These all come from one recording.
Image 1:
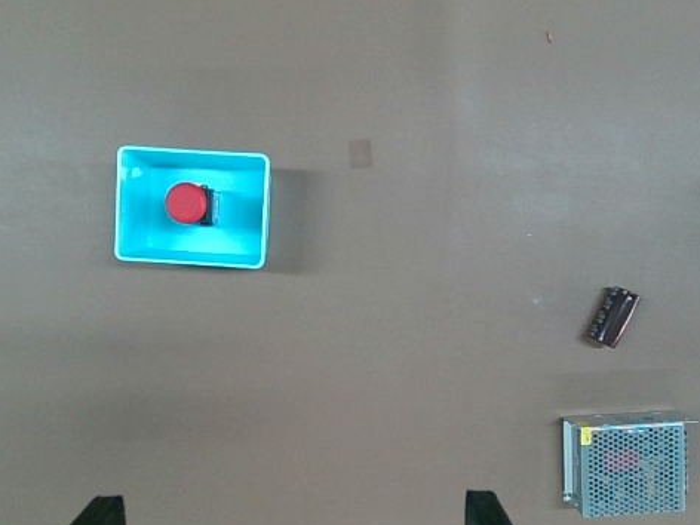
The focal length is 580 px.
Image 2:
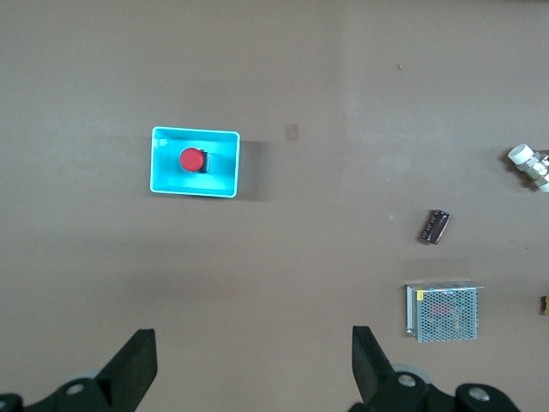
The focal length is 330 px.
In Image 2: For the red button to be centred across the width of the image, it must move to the right.
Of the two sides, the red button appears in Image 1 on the left.
